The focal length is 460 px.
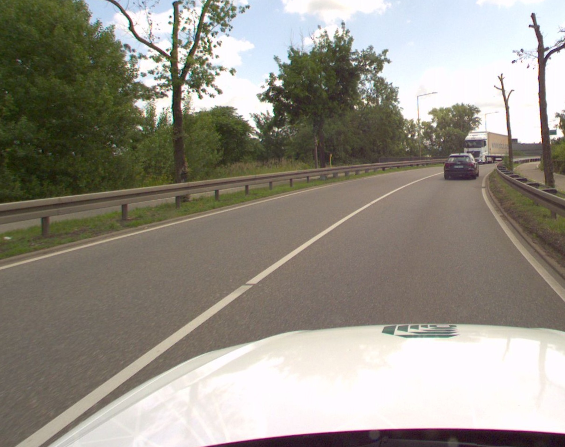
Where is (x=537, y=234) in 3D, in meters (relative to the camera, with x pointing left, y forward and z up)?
(-4.30, 7.08, -0.26)

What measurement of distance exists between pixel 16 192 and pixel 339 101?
51.8 ft

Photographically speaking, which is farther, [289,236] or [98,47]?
[98,47]

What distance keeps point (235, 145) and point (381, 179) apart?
14.2 meters

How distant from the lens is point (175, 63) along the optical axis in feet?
44.8

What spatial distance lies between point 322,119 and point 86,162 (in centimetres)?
1190

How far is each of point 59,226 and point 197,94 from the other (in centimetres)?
495

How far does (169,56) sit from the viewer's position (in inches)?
571

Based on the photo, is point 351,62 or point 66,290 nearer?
point 66,290

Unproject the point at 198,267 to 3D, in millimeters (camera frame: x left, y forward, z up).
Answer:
(1028, 6891, -552)

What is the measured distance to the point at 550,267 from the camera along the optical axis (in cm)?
543

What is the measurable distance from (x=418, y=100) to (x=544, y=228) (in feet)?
159

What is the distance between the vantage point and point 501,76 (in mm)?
21147

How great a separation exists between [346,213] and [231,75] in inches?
232

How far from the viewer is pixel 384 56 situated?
24.4 metres

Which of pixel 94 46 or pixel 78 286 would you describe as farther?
pixel 94 46

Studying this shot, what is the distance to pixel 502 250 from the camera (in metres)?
6.66

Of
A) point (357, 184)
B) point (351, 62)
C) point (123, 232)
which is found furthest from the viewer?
point (351, 62)

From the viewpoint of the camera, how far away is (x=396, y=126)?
43777mm

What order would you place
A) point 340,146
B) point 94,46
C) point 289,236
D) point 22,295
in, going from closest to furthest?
point 22,295, point 289,236, point 94,46, point 340,146

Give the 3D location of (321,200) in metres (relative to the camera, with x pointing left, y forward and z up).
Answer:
(-1.34, 15.22, 0.72)

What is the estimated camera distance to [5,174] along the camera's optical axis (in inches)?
606

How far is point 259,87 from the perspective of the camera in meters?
24.4
